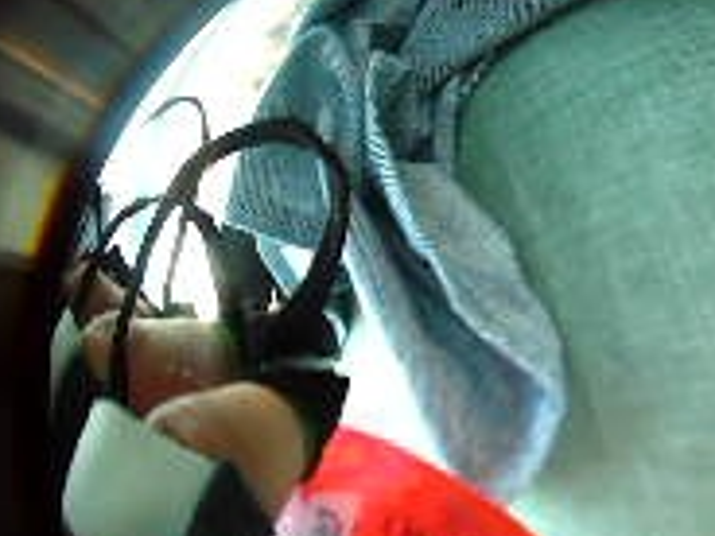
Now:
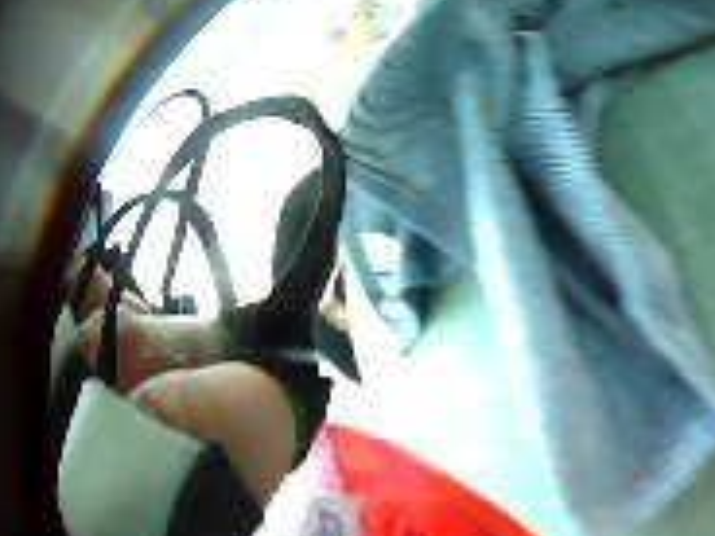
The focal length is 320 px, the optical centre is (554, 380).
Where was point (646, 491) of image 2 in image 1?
[522, 463]
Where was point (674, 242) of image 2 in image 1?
[520, 228]
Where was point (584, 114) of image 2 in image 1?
[440, 114]
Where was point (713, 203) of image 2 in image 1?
[552, 183]
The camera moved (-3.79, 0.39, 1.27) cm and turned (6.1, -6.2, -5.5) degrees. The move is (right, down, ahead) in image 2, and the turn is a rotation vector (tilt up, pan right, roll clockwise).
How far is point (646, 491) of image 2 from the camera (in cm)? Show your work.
Same point in image 1: (522, 463)
Lens distortion: too large to triangulate
Estimated depth: about 11.0 cm
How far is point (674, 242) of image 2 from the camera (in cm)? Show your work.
Same point in image 1: (520, 228)
Lens distortion: too large to triangulate
Estimated depth: about 10.2 cm
